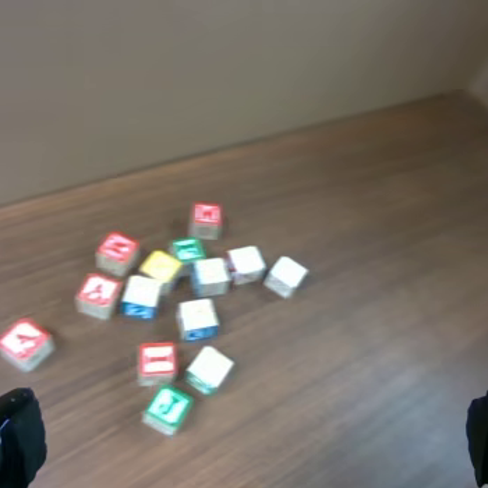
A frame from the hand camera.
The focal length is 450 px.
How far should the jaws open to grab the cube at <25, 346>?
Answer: 1.5 inches
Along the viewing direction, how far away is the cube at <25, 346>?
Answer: 15.4 inches
